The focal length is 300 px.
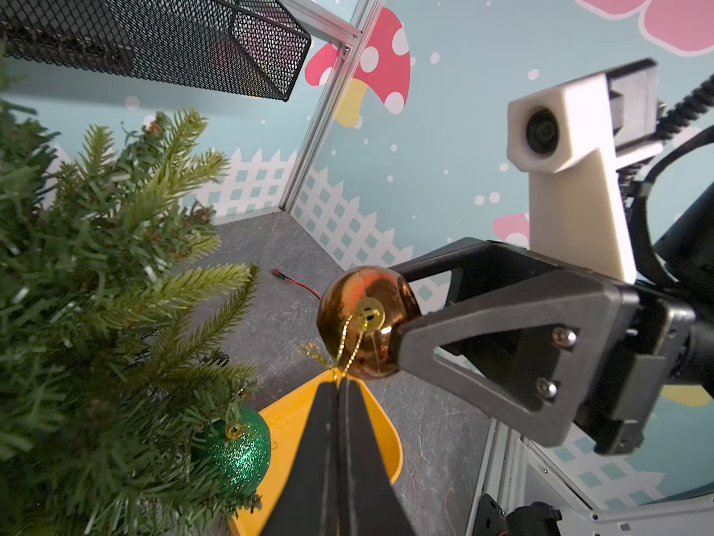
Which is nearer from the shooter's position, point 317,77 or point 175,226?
point 175,226

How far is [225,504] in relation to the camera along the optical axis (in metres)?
0.160

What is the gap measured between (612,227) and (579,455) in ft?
2.447

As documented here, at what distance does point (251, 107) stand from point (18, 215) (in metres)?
0.577

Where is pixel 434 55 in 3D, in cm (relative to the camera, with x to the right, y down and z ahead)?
(15.2, -39.8, 60.1)

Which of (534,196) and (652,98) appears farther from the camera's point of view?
(534,196)

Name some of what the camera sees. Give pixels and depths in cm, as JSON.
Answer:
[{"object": "glittery green ball", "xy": [240, 452], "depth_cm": 18.9}, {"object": "shiny orange-gold ball", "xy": [367, 320], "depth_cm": 12.1}]

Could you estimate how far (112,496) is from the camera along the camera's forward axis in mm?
150

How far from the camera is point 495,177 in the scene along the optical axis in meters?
0.605

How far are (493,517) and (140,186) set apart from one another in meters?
0.655

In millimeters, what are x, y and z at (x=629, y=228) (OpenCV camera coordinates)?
(130, -18, 153)

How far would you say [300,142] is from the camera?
0.769 m

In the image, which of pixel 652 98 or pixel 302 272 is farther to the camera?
pixel 302 272

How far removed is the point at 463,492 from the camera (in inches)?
21.18

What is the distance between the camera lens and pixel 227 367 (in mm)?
227

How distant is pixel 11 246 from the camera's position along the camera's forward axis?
0.085 meters

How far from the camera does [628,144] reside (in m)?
0.134

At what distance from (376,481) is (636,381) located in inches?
4.77
